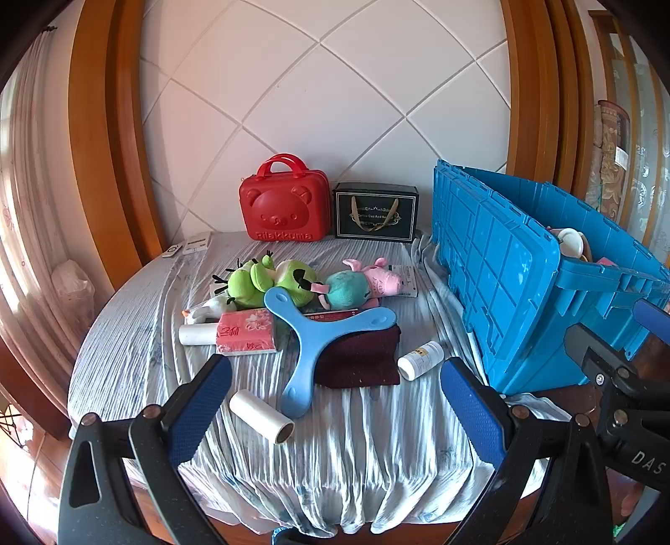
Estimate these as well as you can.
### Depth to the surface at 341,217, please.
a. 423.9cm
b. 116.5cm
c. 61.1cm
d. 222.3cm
c.

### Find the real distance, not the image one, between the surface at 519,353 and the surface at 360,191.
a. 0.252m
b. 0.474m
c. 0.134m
b.

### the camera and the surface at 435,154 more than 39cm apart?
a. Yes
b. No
a.

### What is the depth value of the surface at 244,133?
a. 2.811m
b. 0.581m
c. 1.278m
b.

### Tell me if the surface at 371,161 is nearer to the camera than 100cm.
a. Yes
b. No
a.

